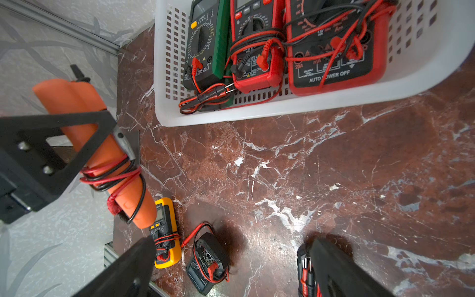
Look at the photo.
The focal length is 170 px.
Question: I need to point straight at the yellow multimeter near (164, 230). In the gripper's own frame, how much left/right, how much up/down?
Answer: 160mm left, 245mm down

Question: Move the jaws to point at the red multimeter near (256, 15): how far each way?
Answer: 33mm right, 141mm up

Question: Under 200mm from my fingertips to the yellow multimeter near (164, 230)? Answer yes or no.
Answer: no

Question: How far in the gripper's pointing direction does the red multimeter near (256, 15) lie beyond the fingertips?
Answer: 231mm

